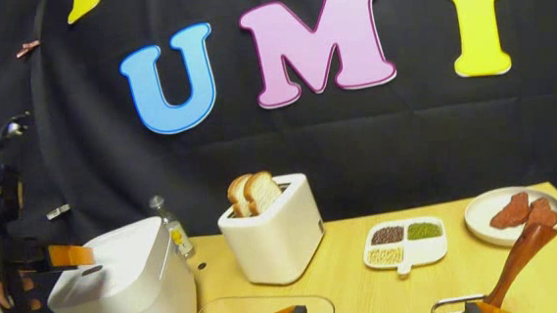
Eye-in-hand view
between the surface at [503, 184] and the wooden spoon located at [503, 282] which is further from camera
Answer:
I think the surface at [503, 184].
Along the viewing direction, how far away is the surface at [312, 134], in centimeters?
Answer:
It's about 79.4 centimeters away.
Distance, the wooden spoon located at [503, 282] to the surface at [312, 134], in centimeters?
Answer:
Estimated: 61.9 centimeters.
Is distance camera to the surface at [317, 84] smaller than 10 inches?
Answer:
No.
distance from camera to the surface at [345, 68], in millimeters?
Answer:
It's about 735 millimeters away.
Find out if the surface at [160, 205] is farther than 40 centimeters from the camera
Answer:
Yes.
